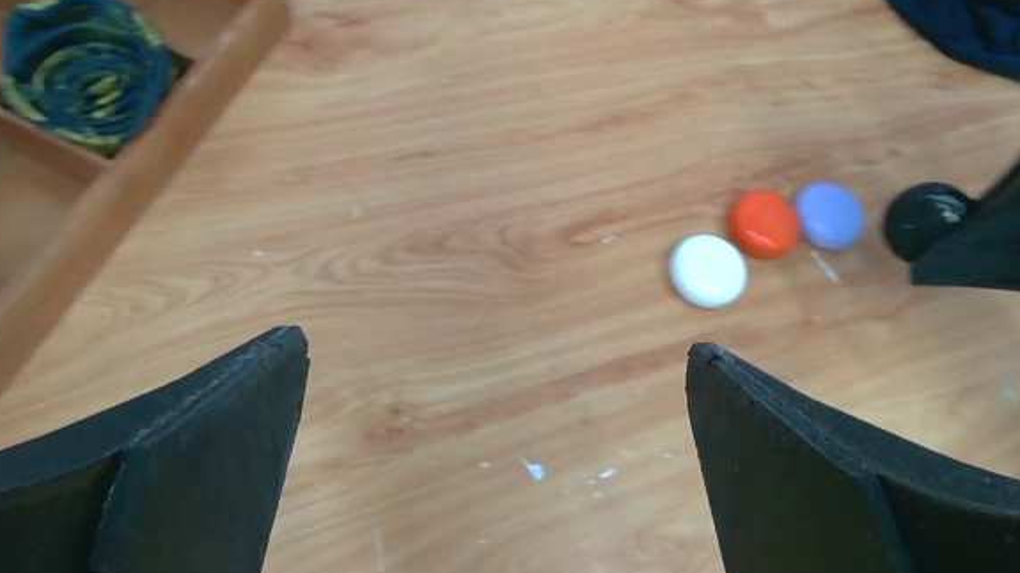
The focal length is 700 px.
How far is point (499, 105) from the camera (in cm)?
49.4
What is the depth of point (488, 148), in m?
0.476
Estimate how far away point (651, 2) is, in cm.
56.5
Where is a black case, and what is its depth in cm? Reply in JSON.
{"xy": [926, 222], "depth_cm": 38.1}
